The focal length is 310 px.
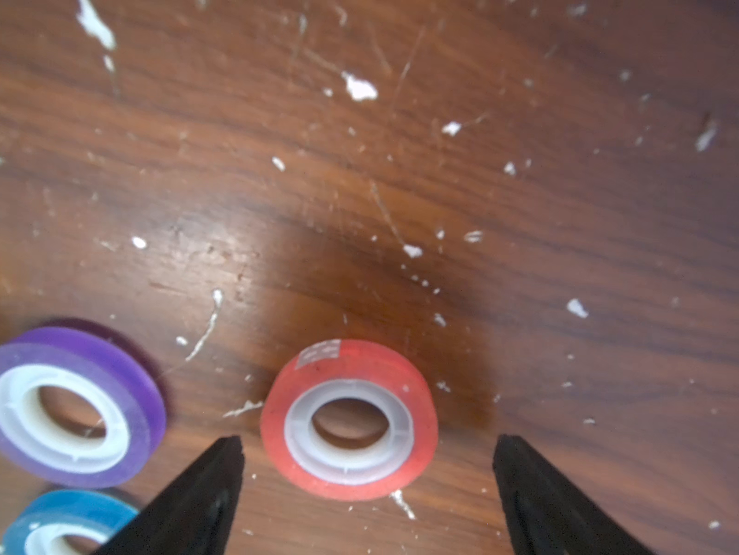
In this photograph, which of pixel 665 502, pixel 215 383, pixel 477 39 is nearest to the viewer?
pixel 477 39

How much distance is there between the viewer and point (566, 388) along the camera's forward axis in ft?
0.34

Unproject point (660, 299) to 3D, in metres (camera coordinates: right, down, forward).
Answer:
(0.086, 0.006, 0.097)

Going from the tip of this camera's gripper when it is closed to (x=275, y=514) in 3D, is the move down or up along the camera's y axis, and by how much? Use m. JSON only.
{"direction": "down", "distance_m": 0.034}

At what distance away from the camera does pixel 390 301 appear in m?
0.09

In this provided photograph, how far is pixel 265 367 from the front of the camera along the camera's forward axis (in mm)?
98

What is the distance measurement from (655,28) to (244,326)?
0.412 ft

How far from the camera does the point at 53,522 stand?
0.11m

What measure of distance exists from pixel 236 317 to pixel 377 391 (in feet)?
0.15

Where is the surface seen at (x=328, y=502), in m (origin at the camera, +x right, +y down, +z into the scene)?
(-0.016, 0.080, 0.117)

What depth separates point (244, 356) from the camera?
9.6 cm

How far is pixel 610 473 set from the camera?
11.7 cm

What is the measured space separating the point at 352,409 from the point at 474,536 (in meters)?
0.07

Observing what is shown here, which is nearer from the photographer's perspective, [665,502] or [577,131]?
[577,131]

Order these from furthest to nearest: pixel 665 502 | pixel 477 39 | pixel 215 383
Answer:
1. pixel 665 502
2. pixel 215 383
3. pixel 477 39

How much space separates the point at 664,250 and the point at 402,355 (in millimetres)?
79

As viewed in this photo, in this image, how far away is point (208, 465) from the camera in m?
0.08

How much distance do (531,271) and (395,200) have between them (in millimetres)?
44

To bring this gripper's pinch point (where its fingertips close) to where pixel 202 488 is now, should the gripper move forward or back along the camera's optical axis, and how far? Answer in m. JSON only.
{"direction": "back", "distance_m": 0.017}

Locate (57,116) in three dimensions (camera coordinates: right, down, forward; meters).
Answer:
(-0.078, -0.037, 0.074)

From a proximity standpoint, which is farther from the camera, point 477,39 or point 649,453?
point 649,453

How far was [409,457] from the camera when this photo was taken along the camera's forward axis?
3.91 inches

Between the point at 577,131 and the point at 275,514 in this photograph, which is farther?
the point at 275,514

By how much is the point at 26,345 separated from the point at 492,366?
140 millimetres

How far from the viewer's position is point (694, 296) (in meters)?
0.10

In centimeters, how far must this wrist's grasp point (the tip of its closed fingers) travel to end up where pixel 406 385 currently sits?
2.7

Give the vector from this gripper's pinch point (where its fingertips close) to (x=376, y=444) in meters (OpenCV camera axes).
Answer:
(0.007, 0.002, 0.011)
